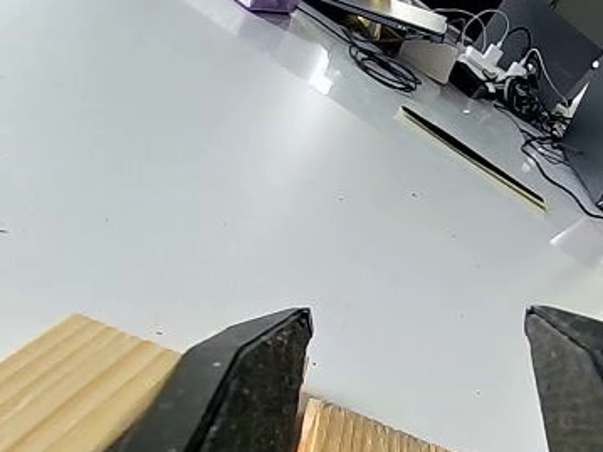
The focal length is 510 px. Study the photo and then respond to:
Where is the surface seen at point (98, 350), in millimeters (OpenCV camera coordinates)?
(-56, 35, 154)

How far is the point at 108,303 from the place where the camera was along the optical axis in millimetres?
191

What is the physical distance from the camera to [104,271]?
0.203m

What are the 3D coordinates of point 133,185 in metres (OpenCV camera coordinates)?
(-0.073, -0.017, 0.252)

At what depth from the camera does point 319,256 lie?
276mm

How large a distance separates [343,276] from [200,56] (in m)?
0.229

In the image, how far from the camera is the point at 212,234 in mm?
248

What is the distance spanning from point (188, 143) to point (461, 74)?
773 mm

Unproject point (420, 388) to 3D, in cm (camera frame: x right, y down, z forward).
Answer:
(5.4, 7.6, 22.5)

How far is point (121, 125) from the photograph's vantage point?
288 mm

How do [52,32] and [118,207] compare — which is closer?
[118,207]

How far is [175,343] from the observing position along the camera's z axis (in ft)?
0.617

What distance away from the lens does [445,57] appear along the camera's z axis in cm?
86.1

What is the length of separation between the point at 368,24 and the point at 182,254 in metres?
0.699

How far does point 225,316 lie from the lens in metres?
0.209

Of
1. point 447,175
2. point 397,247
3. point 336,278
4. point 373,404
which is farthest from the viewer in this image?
point 447,175

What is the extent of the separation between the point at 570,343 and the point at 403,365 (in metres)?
0.170

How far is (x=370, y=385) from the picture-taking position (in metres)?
0.212

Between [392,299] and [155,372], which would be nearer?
[155,372]

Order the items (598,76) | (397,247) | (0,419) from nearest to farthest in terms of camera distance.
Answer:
(0,419), (397,247), (598,76)

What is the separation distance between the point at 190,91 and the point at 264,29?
0.248 metres

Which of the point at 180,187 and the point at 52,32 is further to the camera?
the point at 52,32
